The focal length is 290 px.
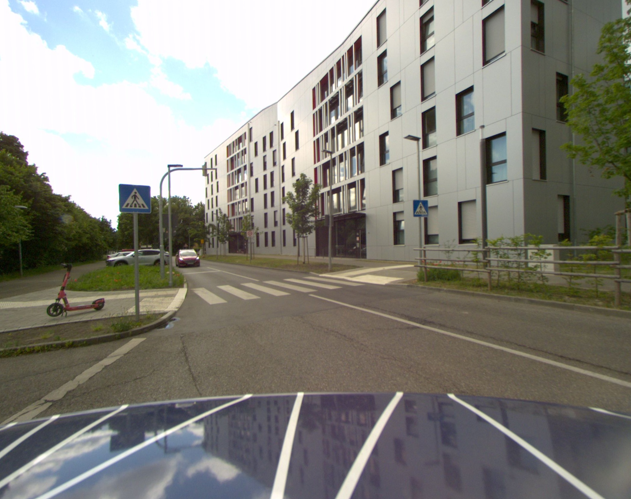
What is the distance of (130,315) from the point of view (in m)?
7.24

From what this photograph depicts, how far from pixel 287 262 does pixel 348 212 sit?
6.63 metres

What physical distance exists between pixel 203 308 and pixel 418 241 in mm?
13725

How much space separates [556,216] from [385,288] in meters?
9.52

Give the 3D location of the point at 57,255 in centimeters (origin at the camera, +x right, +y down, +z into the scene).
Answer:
(-2418, 53, 2609)

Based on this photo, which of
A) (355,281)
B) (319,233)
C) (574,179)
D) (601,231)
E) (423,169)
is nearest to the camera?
(355,281)

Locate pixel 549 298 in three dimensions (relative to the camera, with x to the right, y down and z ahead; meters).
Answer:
(5.46, 1.14, 7.19)

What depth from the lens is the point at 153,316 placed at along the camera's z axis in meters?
7.09

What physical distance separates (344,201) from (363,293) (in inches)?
672

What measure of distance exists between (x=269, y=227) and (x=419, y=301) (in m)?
35.6

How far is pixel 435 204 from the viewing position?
1684 cm

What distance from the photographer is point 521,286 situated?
7.65 metres

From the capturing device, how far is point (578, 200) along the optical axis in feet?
48.1

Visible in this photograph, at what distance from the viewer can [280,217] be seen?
130 ft

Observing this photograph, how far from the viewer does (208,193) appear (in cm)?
6431

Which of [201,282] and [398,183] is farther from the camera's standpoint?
[398,183]

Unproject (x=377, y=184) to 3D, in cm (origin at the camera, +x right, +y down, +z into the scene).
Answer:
(438, -465, 2128)

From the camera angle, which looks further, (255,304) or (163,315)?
(255,304)

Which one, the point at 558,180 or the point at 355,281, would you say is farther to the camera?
the point at 558,180

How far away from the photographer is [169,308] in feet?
26.9

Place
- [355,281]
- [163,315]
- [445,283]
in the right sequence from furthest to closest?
1. [355,281]
2. [445,283]
3. [163,315]

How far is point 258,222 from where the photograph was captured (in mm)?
44790

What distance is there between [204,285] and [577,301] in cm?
1282
